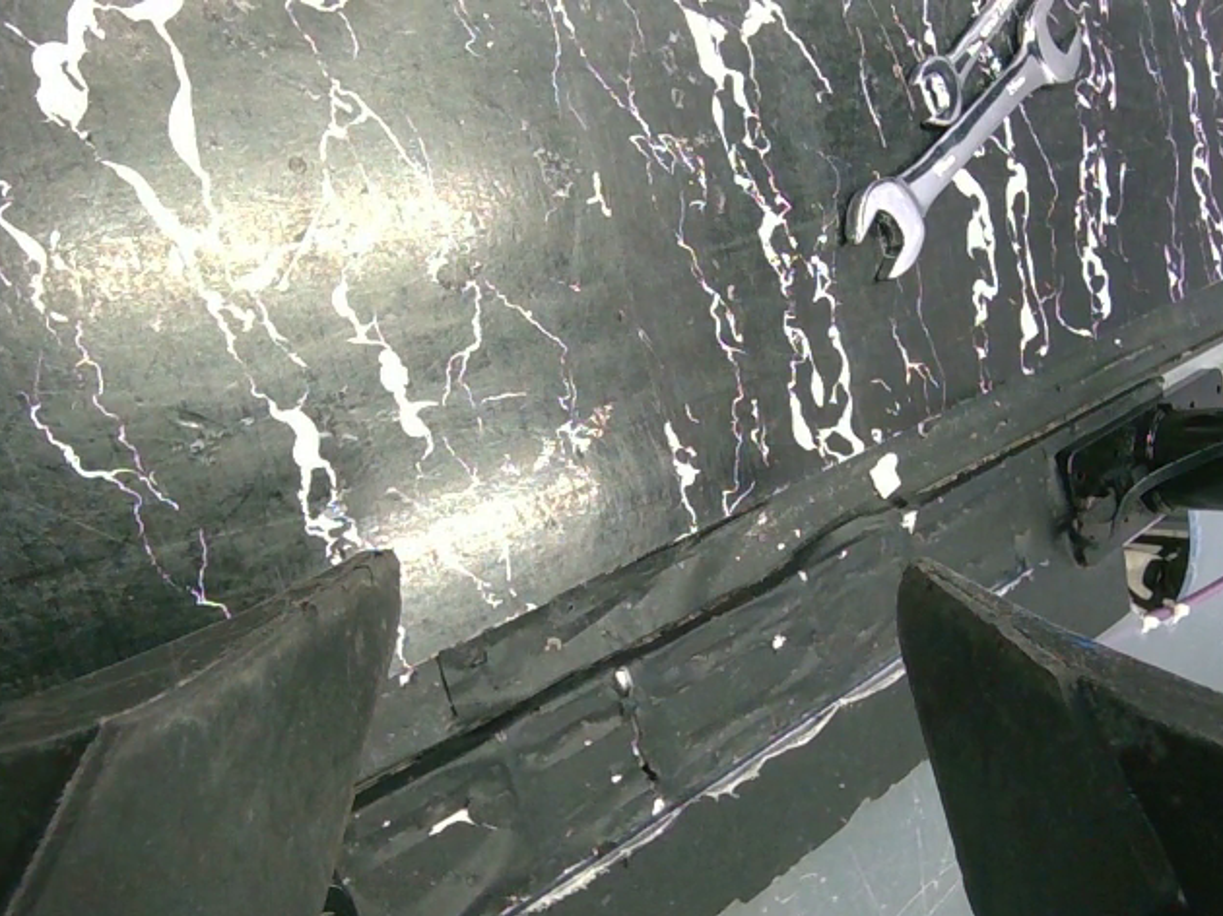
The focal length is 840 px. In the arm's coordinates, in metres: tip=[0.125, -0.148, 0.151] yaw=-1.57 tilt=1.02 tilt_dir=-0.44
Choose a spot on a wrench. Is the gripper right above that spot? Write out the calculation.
Wrench: at (893, 202)
Spot straight below the gripper: (394, 529)
Gap right in the picture ≈ 0.223 m
Gap up in the picture ≈ 0.142 m
Picture right, in the arm's axes = (cos(yaw), sin(yaw)) = (cos(-1.57), sin(-1.57)) = (0.001, -1.000)
Picture up, in the arm's axes = (-sin(yaw), cos(yaw)) = (1.000, 0.001)
Move = gap right × picture right + gap up × picture up = 0.223 × (0.001, -1.000) + 0.142 × (1.000, 0.001) = (0.142, -0.223) m
New position = tip + move = (0.125, -0.148) + (0.142, -0.223) = (0.267, -0.371) m
Length of the move = √(0.142² + (-0.223)²) = 0.264 m
Lined up (within 0.02 m)? 0.264 ≥ 0.02, so no
